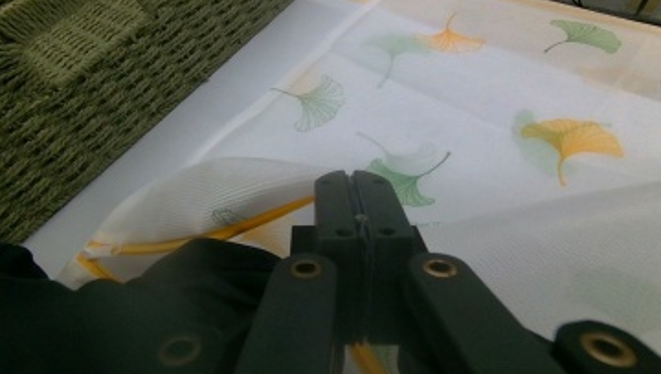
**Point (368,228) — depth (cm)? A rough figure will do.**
Point (368,228) lies at roughly 9 cm from the camera.

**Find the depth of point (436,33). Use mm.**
The estimated depth of point (436,33) from the camera is 330 mm.

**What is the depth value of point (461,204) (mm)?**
From the viewpoint of this photo, point (461,204) is 245 mm away.

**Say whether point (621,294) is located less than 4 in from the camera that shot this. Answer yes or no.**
No.

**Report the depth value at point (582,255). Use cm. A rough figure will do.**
From where the picture was taken, point (582,255) is about 22 cm away.

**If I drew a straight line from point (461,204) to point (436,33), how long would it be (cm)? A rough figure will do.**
The segment joining point (461,204) and point (436,33) has a length of 16 cm.

